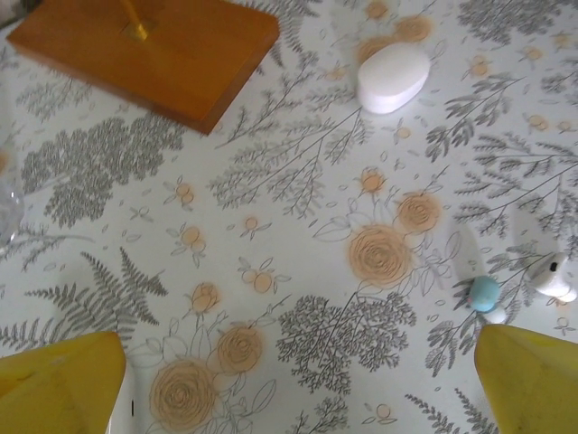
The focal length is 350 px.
Need depth of point (542, 356) from the camera.
A. 7.2 cm
B. 4.0 cm
A. 7.2 cm
Which lies at a shorter distance from the camera: point (86, 240) or point (68, 87)?
A. point (68, 87)
B. point (86, 240)
B. point (86, 240)
How far does point (230, 309) lie from the point of view of this shot?
A. 10.7 cm
B. 15.5 cm
C. 7.4 cm
D. 22.4 cm
D. 22.4 cm
